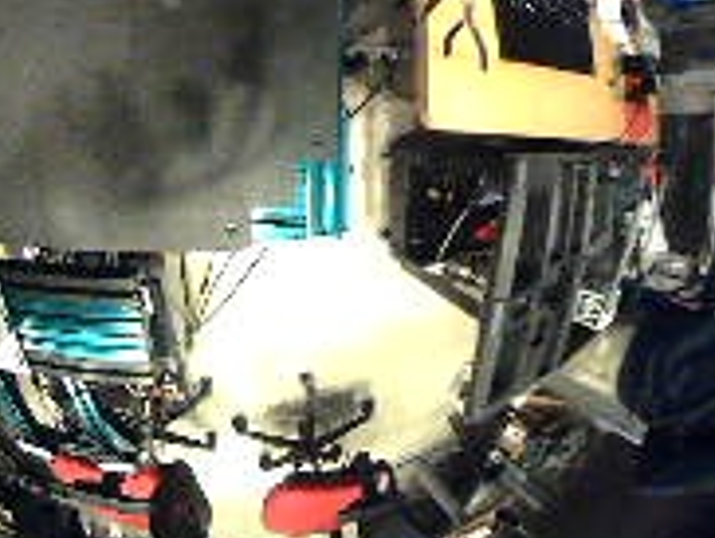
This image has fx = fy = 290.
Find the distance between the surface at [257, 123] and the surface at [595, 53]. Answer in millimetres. ~822mm
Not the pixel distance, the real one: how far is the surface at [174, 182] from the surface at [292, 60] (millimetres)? ~173mm
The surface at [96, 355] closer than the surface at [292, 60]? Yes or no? no
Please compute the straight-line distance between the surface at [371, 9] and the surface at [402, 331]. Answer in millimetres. ~1534mm
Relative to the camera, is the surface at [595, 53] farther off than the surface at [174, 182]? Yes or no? yes
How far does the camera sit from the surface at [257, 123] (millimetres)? ~257mm
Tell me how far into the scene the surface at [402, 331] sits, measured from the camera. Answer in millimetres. ~1717mm
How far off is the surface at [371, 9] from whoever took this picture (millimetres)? ~584mm
